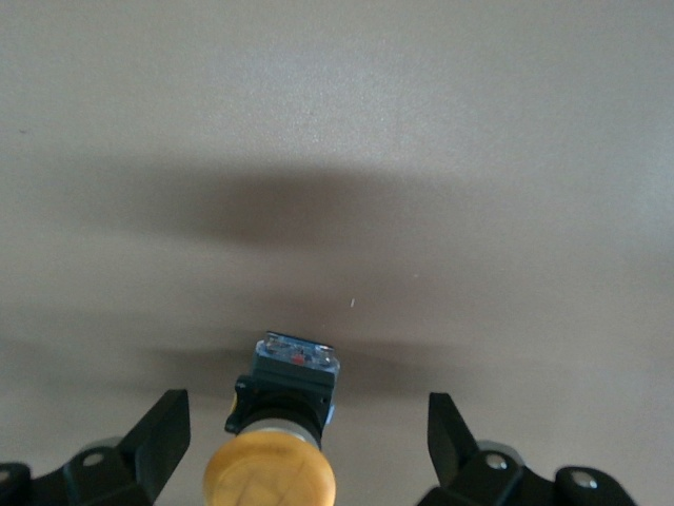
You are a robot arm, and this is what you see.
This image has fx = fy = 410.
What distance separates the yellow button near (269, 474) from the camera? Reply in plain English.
From the viewpoint of this photo, the yellow button near (269, 474) is 4.4 in away.

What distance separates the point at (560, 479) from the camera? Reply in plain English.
From the viewpoint of this photo, the point at (560, 479) is 3.8 in away.

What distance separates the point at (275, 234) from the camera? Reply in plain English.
From the viewpoint of this photo, the point at (275, 234) is 7.0 in away.

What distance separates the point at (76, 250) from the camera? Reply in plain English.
From the viewpoint of this photo, the point at (76, 250) is 6.8 in away.

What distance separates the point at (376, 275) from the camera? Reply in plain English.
From the viewpoint of this photo, the point at (376, 275) is 7.2 in away.

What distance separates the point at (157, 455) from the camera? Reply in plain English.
From the viewpoint of this photo, the point at (157, 455) is 4.8 in away.

